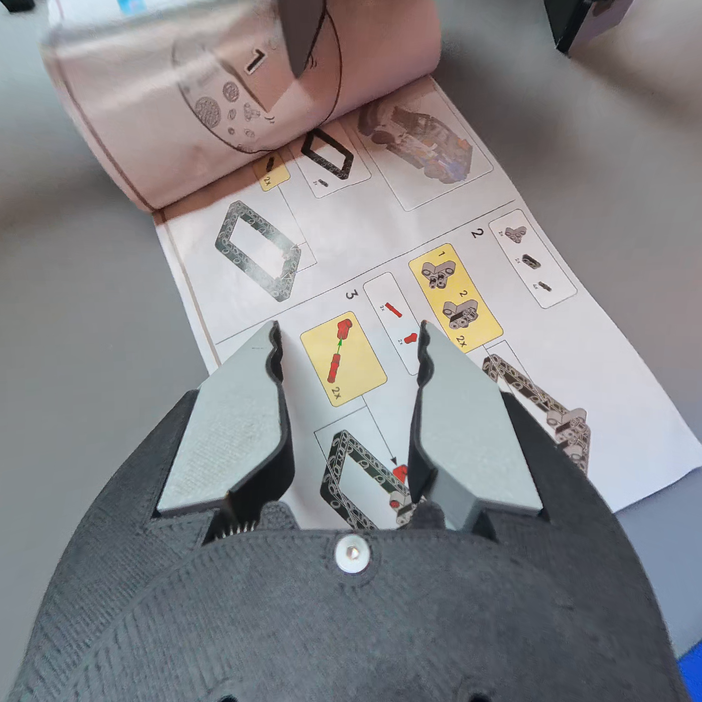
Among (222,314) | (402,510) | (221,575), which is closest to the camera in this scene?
(221,575)

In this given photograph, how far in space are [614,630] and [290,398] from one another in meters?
0.129

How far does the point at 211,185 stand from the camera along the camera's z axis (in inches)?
7.13

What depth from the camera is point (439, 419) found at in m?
0.081

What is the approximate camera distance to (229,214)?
177mm

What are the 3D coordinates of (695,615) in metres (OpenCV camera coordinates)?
(0.146, 0.112, 0.125)

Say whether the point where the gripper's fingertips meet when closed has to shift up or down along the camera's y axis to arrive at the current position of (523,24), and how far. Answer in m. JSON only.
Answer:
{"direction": "up", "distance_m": 0.201}

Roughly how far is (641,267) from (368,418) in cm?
16.5

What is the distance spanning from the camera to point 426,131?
17.7cm

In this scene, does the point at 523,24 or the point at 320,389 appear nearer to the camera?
the point at 320,389

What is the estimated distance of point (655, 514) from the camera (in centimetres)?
13.3

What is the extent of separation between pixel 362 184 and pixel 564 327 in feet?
0.441

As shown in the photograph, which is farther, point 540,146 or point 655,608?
point 540,146

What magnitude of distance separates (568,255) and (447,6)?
19.4 cm

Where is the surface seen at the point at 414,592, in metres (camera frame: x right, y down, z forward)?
(0.010, 0.037, 0.045)

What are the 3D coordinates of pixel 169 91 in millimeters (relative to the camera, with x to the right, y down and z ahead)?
(-87, -124, 140)

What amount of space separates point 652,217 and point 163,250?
278 millimetres

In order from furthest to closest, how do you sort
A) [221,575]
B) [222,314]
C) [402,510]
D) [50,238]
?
[50,238] > [222,314] > [402,510] > [221,575]

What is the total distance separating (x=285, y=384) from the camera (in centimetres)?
15.2

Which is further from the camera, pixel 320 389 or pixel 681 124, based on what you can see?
pixel 681 124

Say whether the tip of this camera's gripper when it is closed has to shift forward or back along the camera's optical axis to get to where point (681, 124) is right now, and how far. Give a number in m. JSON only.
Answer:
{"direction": "forward", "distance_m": 0.019}

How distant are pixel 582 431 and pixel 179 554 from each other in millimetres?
166

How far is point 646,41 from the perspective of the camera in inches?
7.28

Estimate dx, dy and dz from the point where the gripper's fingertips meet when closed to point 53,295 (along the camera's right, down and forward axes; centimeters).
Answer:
(-17.6, -1.9, 2.3)

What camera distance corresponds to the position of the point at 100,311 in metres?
0.171

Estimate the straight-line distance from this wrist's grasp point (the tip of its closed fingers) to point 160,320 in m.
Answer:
0.109

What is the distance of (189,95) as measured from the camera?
14.3cm
